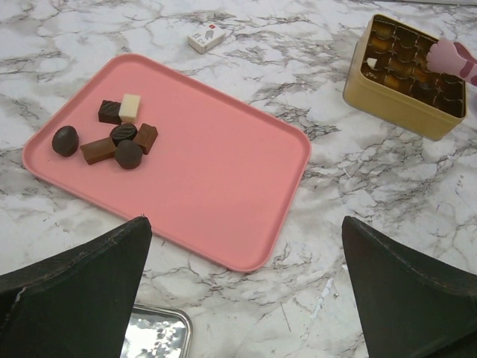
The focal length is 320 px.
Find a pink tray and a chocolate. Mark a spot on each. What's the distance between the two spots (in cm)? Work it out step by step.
Pink tray: at (212, 183), depth ≈ 40.4 cm
Chocolate: at (65, 136), depth ≈ 36.6 cm
Gap in the image plane ≈ 17.1 cm
Depth gap = 40.4 − 36.6 = 3.8 cm
Distance = √(gap in the image plane² + depth gap²) = √(17.1² + 3.8²) = 17.5 cm
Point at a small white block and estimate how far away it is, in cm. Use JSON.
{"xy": [208, 36], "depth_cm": 50.5}
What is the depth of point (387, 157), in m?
0.490
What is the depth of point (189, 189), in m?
0.393
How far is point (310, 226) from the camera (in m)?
0.408
